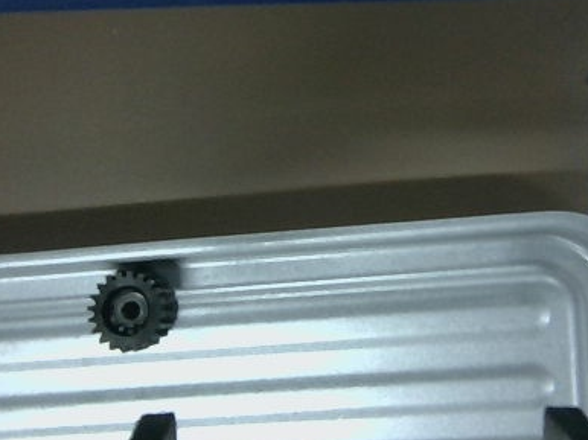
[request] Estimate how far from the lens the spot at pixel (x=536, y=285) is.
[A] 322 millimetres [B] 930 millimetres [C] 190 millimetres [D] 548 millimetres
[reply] [C]
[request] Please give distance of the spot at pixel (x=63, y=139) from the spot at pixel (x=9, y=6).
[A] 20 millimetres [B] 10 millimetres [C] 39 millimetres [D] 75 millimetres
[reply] [C]
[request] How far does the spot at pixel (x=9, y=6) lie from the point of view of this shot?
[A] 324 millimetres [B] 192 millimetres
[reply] [B]
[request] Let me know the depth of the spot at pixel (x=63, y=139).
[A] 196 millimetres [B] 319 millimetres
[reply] [A]
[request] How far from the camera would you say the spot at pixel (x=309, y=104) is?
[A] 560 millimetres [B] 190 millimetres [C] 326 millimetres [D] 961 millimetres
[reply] [B]
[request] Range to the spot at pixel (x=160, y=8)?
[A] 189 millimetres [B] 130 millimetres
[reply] [A]
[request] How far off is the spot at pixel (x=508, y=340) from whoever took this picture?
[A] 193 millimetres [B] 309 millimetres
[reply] [A]
